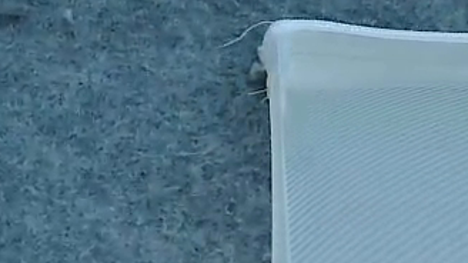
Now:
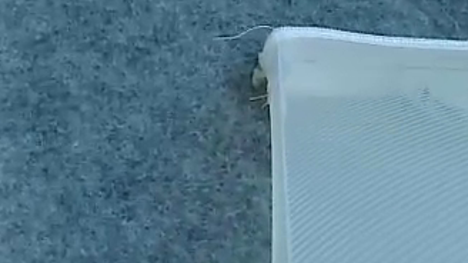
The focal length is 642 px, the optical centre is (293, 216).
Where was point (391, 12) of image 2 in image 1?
[170, 4]
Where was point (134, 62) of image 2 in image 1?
out of view
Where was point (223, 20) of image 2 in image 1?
[12, 69]
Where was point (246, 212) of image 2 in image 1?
[99, 244]
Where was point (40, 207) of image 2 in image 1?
out of view
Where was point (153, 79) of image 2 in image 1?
out of view
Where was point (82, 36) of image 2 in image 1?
out of view
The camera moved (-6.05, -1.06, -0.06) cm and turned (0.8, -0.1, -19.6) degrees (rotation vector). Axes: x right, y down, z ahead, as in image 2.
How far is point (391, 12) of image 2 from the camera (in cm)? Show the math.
In image 1: (170, 4)
Lens distortion: small
Corrected for the turn = (170, 4) rotated by (-0.8, 0.1, 19.6) degrees = (248, -15)
Disparity in x = 248 − 391 = -143 px
Pixels from centre = 248 − 293 = -45 px
Depth = (focal length × move right − pixels from centre × move ahead) / disparity = (642 × (-6.05) − (-45) × (-0.06)) / (-143) = (-3884.1 − 2.7) / (-143) = -3886.8 / (-143) = 27.2 cm
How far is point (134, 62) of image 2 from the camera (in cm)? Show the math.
In image 1: out of view, so can't triangulate
Depth by eye ≈ 27.2 cm
